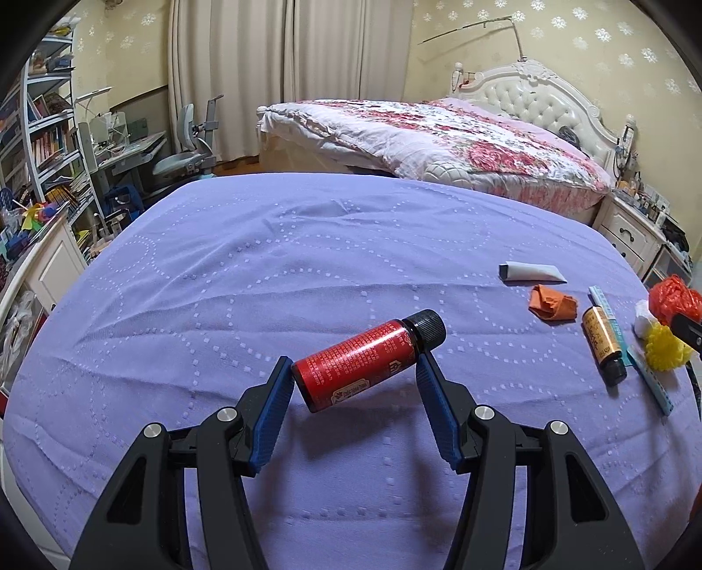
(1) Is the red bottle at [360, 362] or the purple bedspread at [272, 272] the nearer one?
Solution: The red bottle.
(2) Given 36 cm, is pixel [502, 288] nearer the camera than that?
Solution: Yes.
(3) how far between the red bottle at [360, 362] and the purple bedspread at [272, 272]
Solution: Approximately 13.1 cm.
